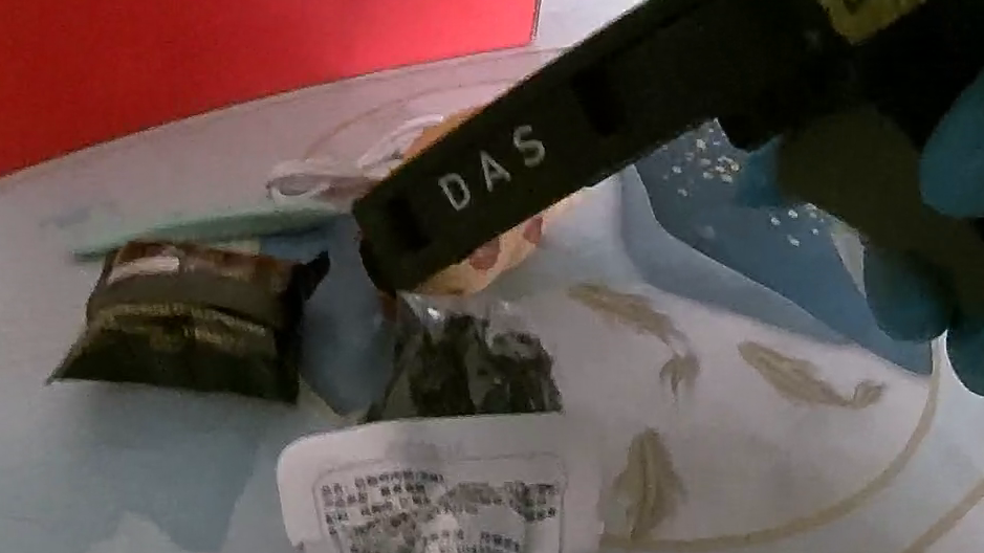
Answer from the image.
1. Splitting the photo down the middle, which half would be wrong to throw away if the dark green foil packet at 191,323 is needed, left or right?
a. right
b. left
b
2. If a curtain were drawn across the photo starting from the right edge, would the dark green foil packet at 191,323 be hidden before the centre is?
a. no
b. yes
a
